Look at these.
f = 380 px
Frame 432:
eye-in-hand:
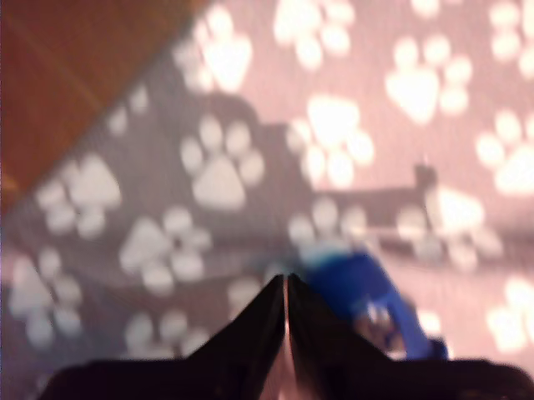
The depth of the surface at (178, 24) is 0.152 m.
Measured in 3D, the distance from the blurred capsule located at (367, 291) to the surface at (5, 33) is 0.179 m.
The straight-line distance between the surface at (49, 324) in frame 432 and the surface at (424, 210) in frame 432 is 0.145 m.
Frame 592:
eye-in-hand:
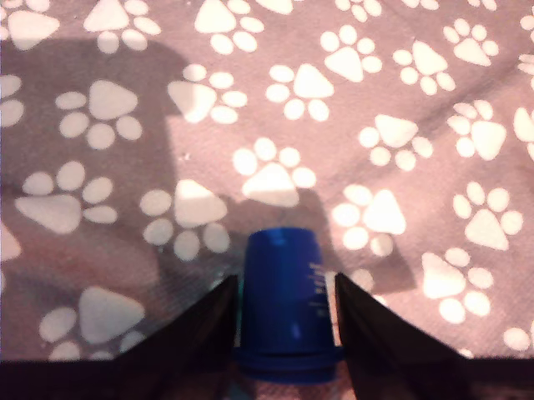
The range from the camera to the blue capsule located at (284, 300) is 0.106 m.
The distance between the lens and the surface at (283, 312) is 0.104 m.
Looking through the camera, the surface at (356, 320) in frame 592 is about 0.100 m away.
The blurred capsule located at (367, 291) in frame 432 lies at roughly 0.132 m from the camera.
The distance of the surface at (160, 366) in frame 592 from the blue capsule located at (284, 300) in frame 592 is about 0.043 m.
